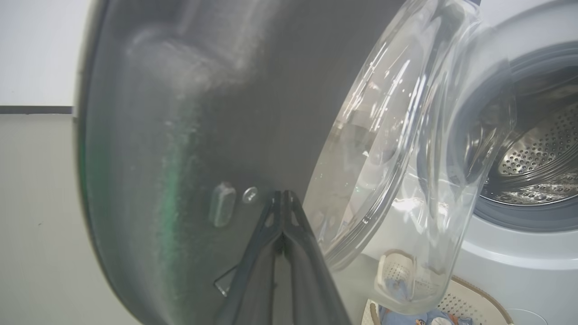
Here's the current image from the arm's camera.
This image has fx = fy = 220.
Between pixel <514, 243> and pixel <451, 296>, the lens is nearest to pixel <514, 243>.
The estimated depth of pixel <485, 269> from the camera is forty-five centimetres.
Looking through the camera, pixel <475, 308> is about forty-seven centimetres away.
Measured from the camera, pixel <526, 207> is thirty-nine centimetres away.
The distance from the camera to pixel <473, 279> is forty-seven centimetres.
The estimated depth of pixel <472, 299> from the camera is forty-seven centimetres.
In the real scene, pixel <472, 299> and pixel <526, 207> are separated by twenty-four centimetres, point to point.
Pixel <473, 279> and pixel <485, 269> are four centimetres apart.
